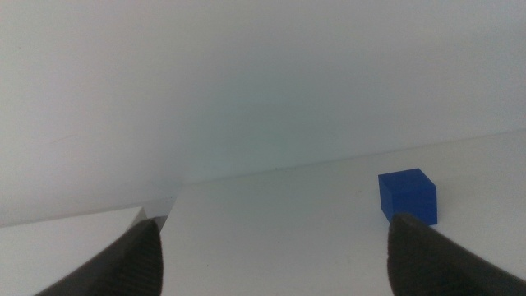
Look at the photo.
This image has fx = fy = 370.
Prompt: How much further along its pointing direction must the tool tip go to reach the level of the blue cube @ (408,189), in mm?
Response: About 279 millimetres.

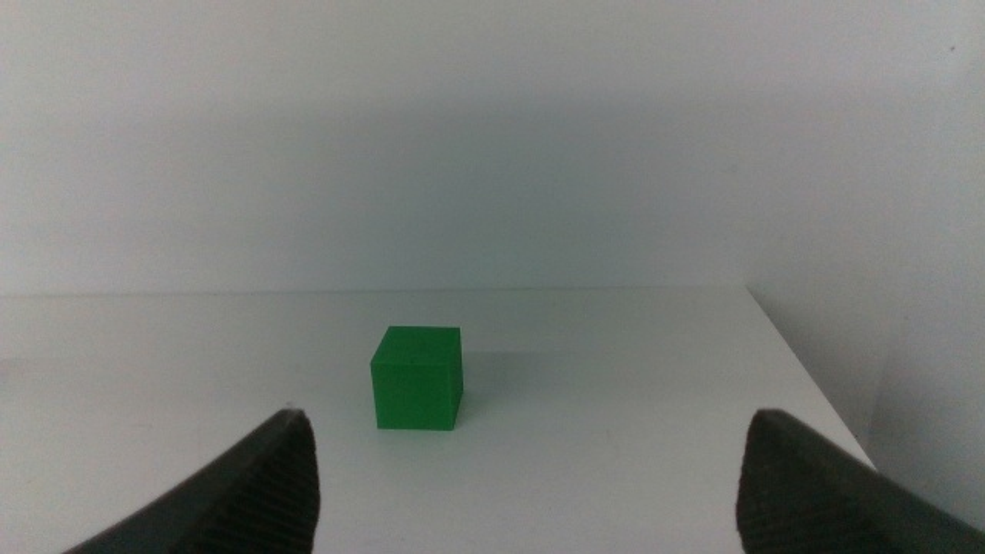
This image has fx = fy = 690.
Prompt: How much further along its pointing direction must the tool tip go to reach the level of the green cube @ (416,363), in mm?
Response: About 289 millimetres.

